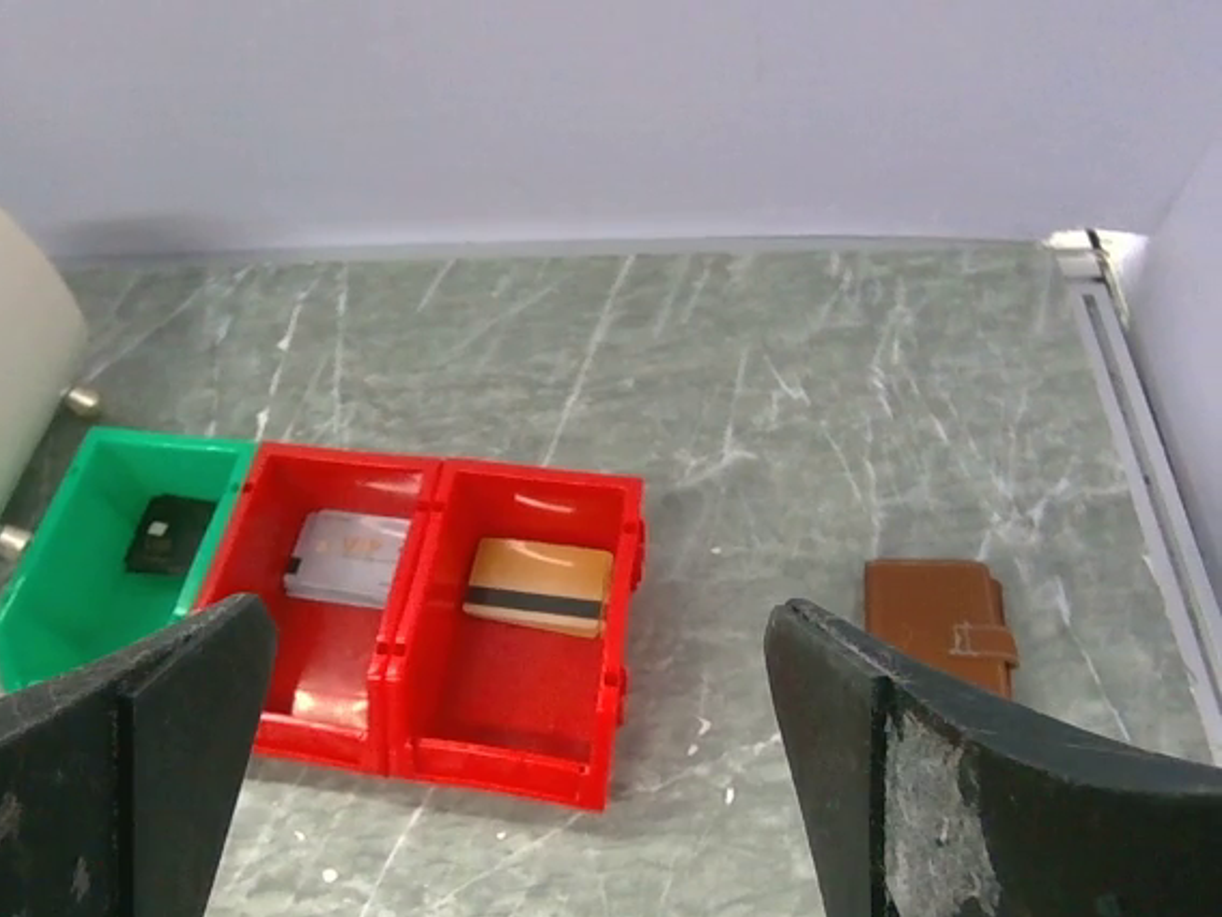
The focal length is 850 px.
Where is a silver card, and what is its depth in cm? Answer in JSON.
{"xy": [345, 558], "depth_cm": 55.4}
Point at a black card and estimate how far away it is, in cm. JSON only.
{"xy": [168, 534], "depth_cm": 57.5}
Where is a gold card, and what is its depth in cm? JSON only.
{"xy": [538, 586], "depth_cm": 53.4}
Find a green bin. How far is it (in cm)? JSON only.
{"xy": [52, 636], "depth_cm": 51.8}
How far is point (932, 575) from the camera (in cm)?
50.2
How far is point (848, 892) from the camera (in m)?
0.111
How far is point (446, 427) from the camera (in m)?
0.619
